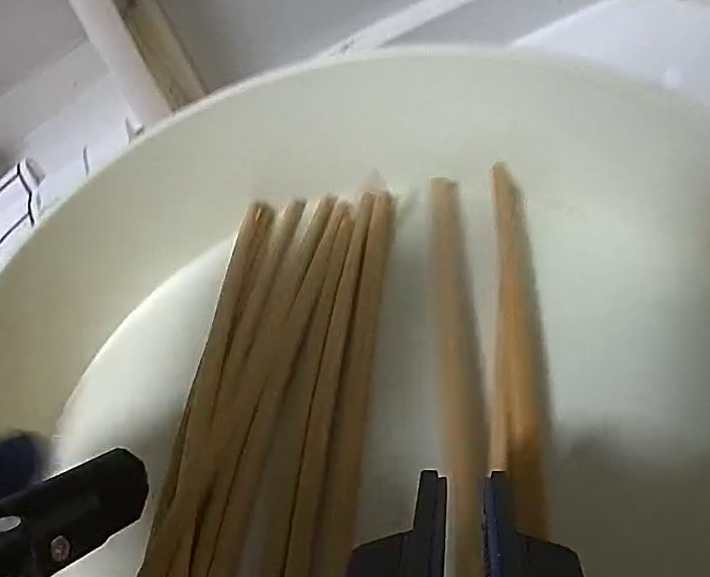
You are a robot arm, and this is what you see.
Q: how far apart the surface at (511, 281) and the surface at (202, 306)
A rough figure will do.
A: 12 cm
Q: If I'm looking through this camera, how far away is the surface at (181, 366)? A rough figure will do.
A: 22 cm
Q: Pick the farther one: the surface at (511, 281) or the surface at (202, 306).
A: the surface at (202, 306)
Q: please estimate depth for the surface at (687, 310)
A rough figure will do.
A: 17 cm
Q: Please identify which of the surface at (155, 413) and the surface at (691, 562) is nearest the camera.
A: the surface at (691, 562)
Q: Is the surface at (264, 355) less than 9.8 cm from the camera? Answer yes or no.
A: no
